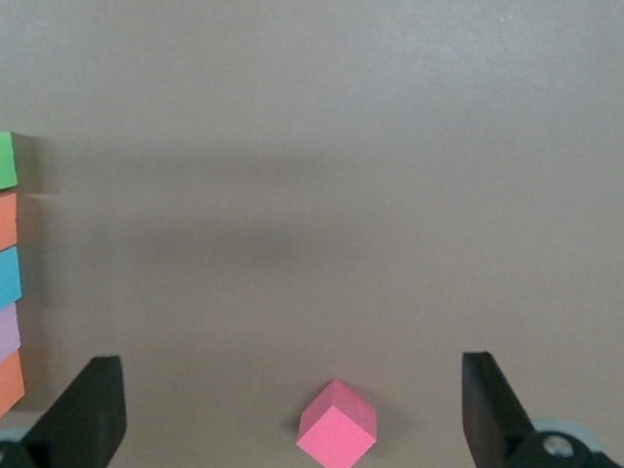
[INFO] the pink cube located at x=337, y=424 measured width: 0.08 m
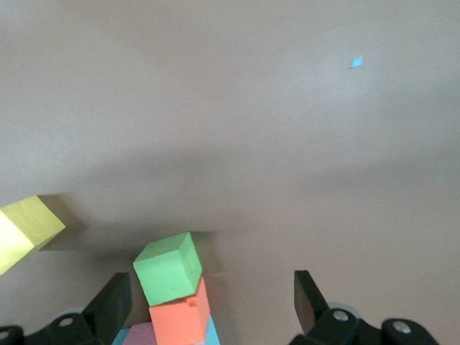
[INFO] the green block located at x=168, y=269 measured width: 0.08 m
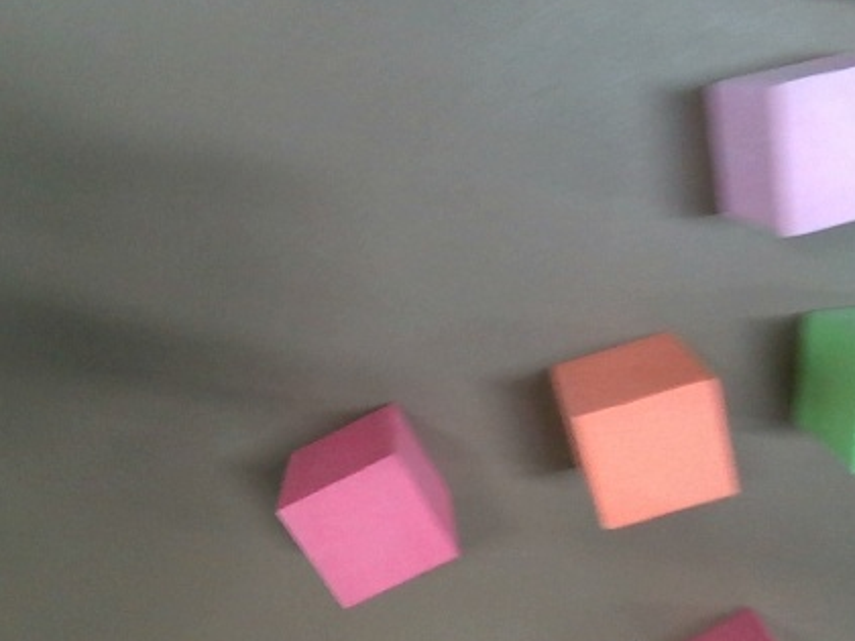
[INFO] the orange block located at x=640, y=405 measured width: 0.07 m
